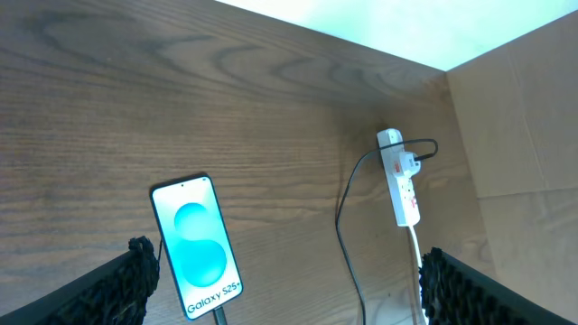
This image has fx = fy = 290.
Which direction word would mislead someone about where the white adapter is relative to the phone, left or right?
Answer:
left
If a sheet slid horizontally across the camera's lens and covered the phone before the white adapter, which side did it come in from, right or left?
Answer:
left
Would `dist(the phone) < dist(the white adapter)` evaluate to true, with dist measured from the camera?
Answer:
yes
